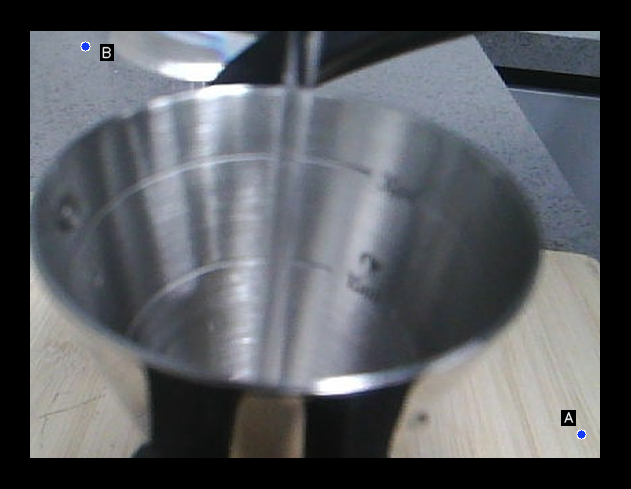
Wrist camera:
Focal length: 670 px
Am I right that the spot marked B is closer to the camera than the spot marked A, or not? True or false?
false

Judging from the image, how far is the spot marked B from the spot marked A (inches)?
They're about 18.1 in apart.

